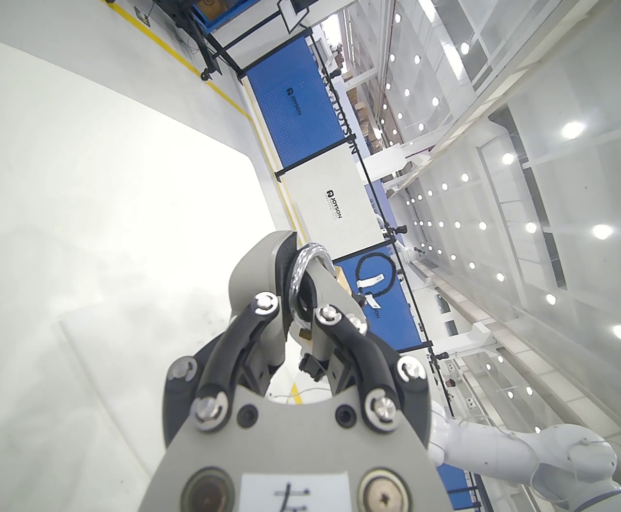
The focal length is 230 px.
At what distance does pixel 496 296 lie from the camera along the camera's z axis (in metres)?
5.204

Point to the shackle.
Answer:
(303,278)

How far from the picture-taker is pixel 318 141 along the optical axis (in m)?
3.062

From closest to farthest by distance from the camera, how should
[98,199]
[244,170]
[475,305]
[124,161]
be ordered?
[98,199], [124,161], [244,170], [475,305]

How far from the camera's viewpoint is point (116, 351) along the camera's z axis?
212 millimetres

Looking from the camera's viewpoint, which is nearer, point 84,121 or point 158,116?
point 84,121

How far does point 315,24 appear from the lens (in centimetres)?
267.3

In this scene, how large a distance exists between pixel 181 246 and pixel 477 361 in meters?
7.360

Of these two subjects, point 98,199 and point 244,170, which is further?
point 244,170

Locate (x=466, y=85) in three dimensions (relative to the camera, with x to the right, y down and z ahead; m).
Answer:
(2.901, -2.999, 3.819)

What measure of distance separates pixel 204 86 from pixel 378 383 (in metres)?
2.689

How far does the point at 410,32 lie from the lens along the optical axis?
4.317 meters

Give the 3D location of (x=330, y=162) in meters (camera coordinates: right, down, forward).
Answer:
(0.390, -1.250, 3.068)

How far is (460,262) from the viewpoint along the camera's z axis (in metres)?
6.058

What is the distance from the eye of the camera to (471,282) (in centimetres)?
584.8

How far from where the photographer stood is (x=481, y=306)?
5734mm

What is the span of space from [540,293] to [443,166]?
10.820ft

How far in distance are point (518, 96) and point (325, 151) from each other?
309.5cm
